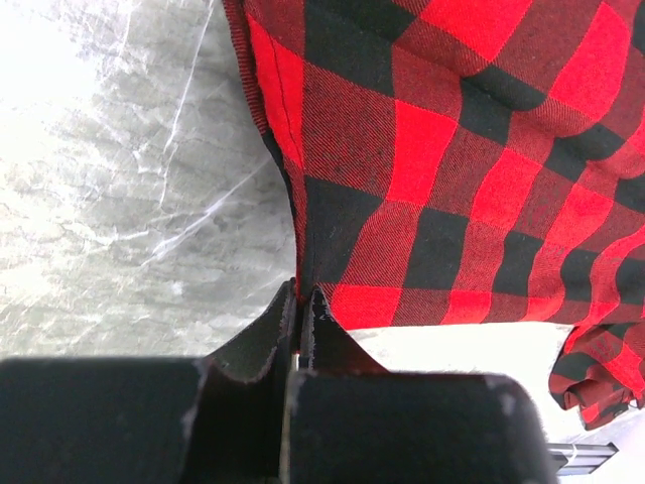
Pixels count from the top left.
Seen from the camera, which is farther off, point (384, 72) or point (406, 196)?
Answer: point (406, 196)
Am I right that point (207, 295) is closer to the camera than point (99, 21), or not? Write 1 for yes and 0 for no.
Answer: 0
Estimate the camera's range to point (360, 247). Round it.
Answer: 0.19 meters
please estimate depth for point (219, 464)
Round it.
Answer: 0.04 meters
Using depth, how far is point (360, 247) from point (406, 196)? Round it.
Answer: 0.03 meters
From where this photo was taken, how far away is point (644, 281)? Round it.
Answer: 0.34 meters
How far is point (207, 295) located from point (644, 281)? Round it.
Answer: 0.37 meters
